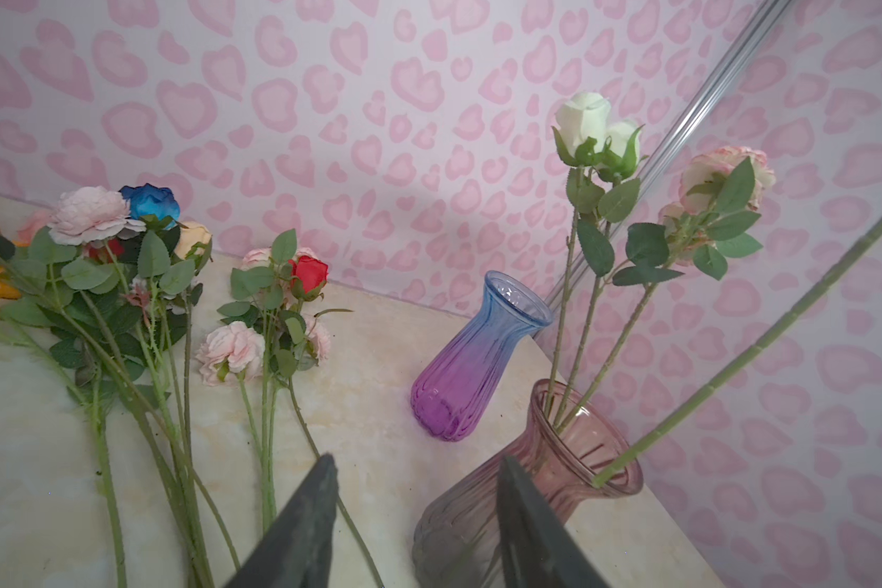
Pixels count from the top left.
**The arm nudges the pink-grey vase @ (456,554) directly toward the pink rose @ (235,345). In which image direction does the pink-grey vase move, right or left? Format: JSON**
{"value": "left"}

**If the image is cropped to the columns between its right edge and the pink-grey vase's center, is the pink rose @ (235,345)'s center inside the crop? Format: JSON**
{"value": "no"}

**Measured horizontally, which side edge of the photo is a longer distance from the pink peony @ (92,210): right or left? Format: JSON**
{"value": "right"}

